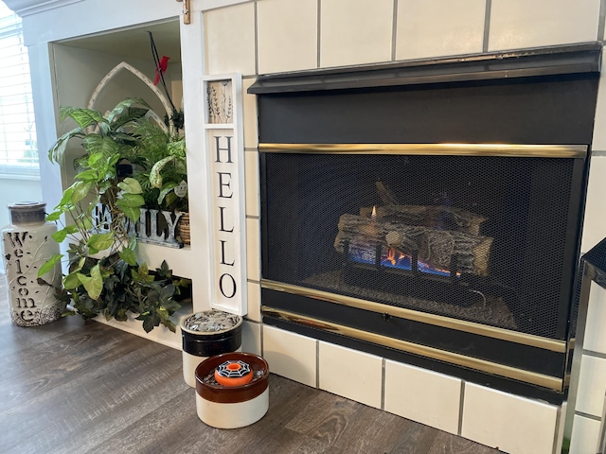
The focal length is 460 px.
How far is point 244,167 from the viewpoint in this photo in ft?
4.82

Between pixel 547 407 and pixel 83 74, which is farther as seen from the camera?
pixel 83 74

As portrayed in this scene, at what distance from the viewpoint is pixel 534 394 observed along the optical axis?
111cm

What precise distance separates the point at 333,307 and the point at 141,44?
149 centimetres

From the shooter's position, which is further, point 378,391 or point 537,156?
point 378,391

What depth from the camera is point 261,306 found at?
1.53 meters

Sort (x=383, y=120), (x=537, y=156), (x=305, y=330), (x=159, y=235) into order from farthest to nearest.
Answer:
(x=159, y=235) > (x=305, y=330) > (x=383, y=120) > (x=537, y=156)

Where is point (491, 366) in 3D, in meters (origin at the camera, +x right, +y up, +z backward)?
(0.47, -0.35, -1.15)

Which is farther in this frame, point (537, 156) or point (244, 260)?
point (244, 260)

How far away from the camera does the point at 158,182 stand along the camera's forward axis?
1591 millimetres

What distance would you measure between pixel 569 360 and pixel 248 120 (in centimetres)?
106

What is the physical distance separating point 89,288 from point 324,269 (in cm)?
91

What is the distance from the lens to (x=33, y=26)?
2.00m

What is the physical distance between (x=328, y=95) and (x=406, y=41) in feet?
0.81

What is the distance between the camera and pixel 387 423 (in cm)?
128

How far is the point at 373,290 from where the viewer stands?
4.34 feet

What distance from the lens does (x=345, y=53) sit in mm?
1231

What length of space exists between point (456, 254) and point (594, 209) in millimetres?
327

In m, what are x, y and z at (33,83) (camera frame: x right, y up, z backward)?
(-1.21, 0.64, -2.07)

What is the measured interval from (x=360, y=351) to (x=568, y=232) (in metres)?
0.64

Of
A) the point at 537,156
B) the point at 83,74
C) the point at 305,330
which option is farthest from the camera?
the point at 83,74

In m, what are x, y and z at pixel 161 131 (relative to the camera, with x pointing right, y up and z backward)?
(-0.55, 0.37, -1.81)

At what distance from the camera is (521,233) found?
109cm
